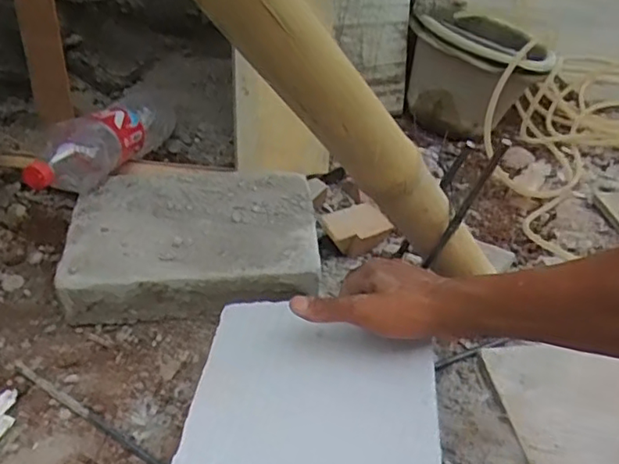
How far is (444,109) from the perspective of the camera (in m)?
1.097

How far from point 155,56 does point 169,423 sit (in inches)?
26.78

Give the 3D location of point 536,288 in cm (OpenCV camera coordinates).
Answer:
(15.6, 3.9, 41.8)

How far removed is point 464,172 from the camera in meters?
0.989

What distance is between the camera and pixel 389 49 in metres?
1.100

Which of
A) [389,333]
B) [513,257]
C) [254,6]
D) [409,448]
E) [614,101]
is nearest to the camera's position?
[254,6]

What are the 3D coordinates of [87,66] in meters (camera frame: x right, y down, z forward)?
(-0.378, -0.283, 1.035)

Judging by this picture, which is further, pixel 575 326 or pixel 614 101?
pixel 614 101

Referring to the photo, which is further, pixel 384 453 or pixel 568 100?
pixel 568 100

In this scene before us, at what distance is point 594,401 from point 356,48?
2.335 ft

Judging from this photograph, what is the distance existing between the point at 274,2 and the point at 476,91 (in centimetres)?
71.4

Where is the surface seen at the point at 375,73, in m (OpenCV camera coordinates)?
(0.121, -0.292, 1.114)

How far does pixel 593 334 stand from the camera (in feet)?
1.306

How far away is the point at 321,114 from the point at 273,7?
0.292ft

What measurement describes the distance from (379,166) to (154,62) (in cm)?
71.0

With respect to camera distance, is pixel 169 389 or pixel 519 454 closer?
pixel 519 454

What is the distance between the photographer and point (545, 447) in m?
0.591

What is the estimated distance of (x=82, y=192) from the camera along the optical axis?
0.798m

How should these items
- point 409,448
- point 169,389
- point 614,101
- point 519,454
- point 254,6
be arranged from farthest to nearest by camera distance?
1. point 614,101
2. point 169,389
3. point 519,454
4. point 409,448
5. point 254,6

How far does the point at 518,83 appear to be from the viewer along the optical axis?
3.264ft

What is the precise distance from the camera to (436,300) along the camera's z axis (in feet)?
1.522

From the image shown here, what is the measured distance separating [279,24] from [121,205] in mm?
475

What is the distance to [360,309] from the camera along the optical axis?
484 millimetres
